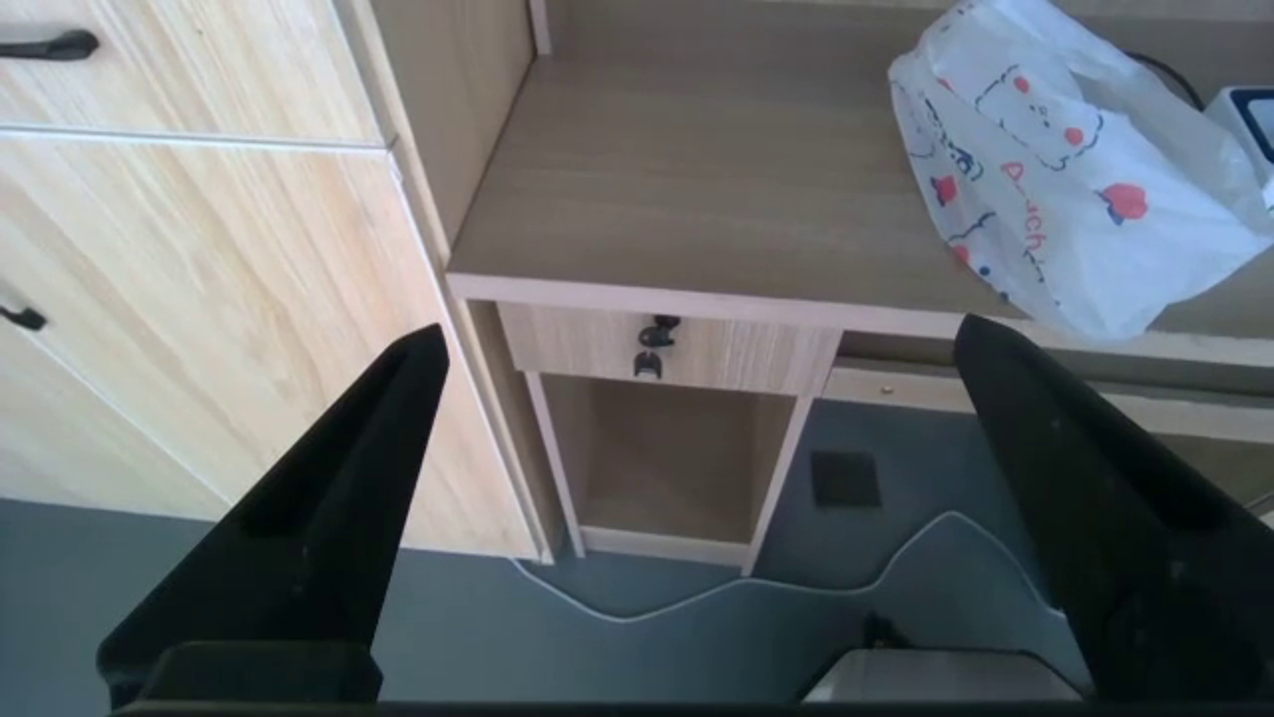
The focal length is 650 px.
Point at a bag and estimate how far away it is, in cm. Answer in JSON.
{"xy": [1089, 188], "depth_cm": 35.4}
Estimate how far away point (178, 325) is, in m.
0.520
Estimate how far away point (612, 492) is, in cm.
90.1
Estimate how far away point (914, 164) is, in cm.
48.4
